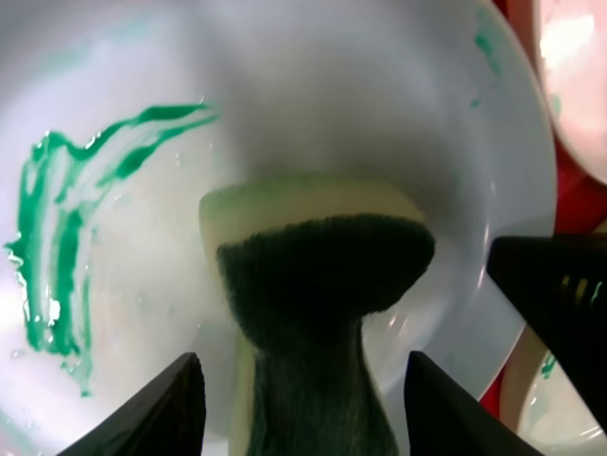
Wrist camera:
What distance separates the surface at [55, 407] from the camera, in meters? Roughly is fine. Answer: 0.12m
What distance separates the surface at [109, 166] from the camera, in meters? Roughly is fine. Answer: 0.10m
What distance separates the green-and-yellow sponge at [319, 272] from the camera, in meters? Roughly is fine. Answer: 0.09m
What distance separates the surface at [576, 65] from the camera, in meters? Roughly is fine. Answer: 0.14m
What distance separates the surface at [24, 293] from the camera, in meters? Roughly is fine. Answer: 0.10m
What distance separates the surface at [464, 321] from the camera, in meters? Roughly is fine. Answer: 0.15m
